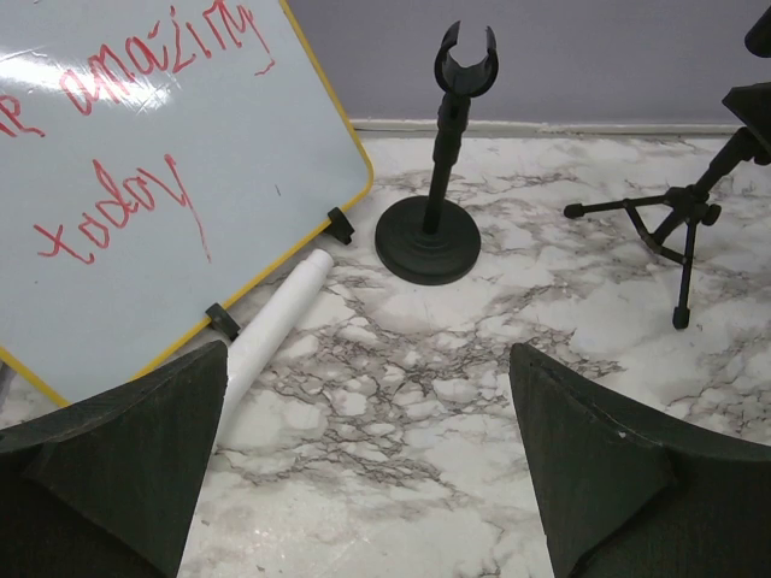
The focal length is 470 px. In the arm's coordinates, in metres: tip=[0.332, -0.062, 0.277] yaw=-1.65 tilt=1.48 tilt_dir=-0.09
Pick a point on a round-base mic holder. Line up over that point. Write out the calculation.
Round-base mic holder: at (427, 237)
Spot straight below the gripper: (359, 511)
Gap right in the picture ≈ 0.060 m
Gap up in the picture ≈ 0.256 m
Picture right, in the arm's axes = (cos(yaw), sin(yaw)) = (cos(-1.65), sin(-1.65)) = (-0.079, -0.997)
Picture up, in the arm's axes = (-sin(yaw), cos(yaw)) = (0.997, -0.079)
Move = gap right × picture right + gap up × picture up = 0.060 × (-0.079, -0.997) + 0.256 × (0.997, -0.079) = (0.250, -0.080) m
Target = tip + move = (0.332, -0.062) + (0.250, -0.080) = (0.582, -0.142) m
Length of the move = √(0.250² + (-0.080)²) = 0.262 m
Lined up to begin with (within 0.02 m)? 0.262 ≥ 0.02, so no
